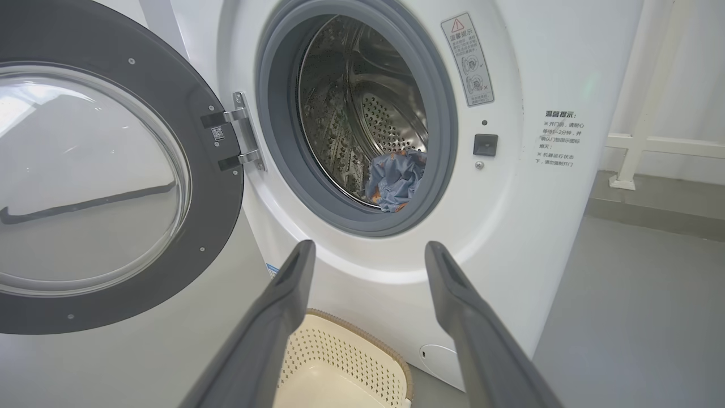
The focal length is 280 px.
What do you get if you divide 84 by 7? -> It's 12
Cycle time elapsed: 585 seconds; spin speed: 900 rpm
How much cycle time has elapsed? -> 585 seconds
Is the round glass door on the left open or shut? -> The round glass door is swung wide open.
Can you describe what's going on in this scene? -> A gripper with two dark fingers is facing a white front-loading washing machine with some blue and orange fabric inside. A cream plastic basket sits below it on a grey floor, and part of a pale railing shows on the right.
Which is at a greater distance from the camera, the point at 184,341 or the point at 452,302? -> point at 184,341
How much greater is the camera distance to the steel drum at 362,113 than to the point at 609,93? (in m) Digits only. -> 0.566
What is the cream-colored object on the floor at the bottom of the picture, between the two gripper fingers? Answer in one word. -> Basket
